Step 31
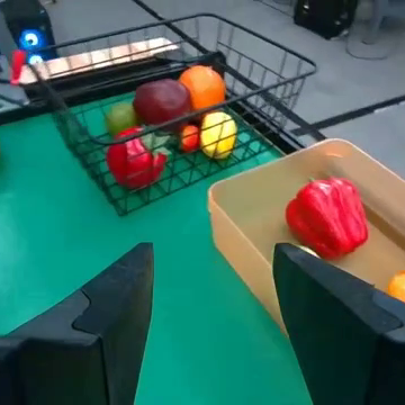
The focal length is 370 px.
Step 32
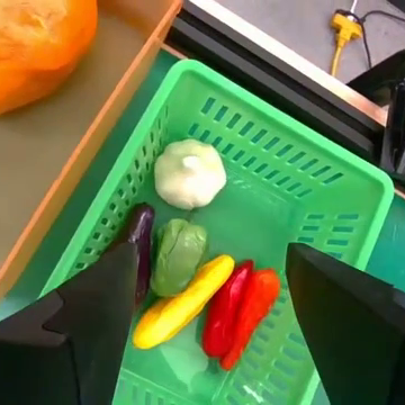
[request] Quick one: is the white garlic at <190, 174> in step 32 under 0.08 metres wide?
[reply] Yes
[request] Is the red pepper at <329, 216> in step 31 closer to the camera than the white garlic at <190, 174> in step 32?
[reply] No
